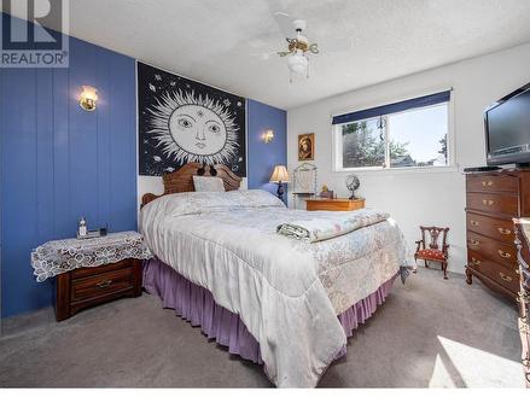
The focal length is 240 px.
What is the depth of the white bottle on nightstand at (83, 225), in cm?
227.1
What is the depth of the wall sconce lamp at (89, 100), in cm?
240.8
